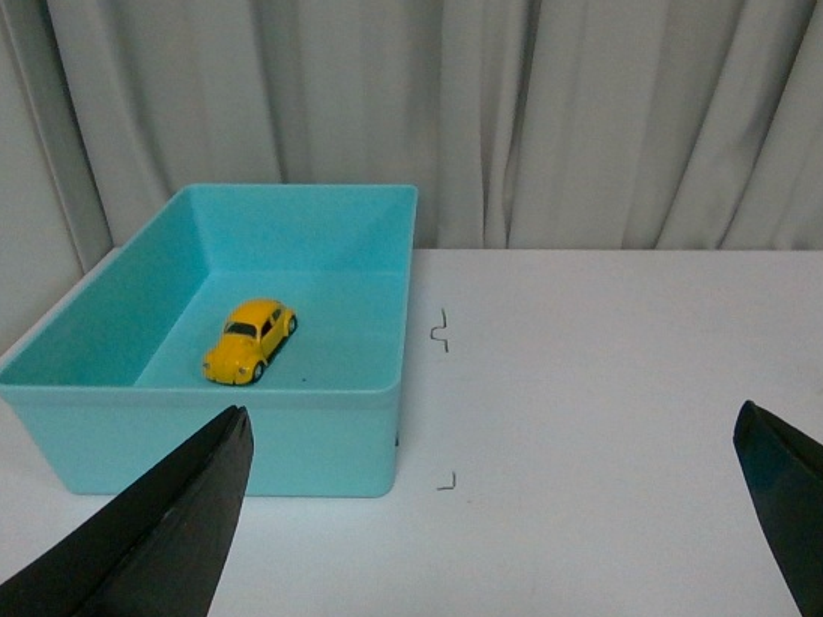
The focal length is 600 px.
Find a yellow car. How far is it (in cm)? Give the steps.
Location: (259, 328)
Opposite edges: (225, 326), (270, 359)
Span in pixels = √((270 - 225)² + (359 - 326)²) = 56 px
Actual span ≈ 4.5 cm
Depth = focal length · actual span / span in pixels = 600 · 4.5 / 56 = 48.2 cm
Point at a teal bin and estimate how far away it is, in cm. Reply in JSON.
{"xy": [102, 359], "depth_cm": 44.4}
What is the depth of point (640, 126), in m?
0.578
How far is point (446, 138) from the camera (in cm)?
56.3
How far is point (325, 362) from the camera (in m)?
0.518
